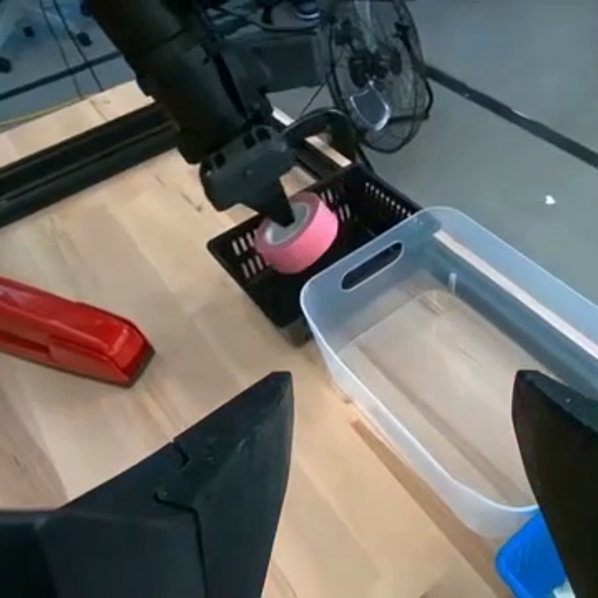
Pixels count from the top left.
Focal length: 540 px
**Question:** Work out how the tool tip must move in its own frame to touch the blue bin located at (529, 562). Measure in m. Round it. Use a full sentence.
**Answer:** Using the gripper's own axes, the move from the fingertips to the blue bin located at (529, 562) is 0.08 m to the right, 0.17 m down and 0.11 m forward.

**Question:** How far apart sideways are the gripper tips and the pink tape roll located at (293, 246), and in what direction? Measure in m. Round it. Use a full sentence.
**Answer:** The left-right offset of the pink tape roll located at (293, 246) with respect to the end effector is 0.06 m to the left.

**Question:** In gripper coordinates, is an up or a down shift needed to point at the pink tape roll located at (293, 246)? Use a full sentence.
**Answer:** For pointing at the pink tape roll located at (293, 246), the required vertical shift in the tool frame is down.

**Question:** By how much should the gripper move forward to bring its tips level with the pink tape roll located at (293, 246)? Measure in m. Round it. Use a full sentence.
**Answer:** Along where the gripper points, the separation between its tips and the pink tape roll located at (293, 246) is 0.29 m.

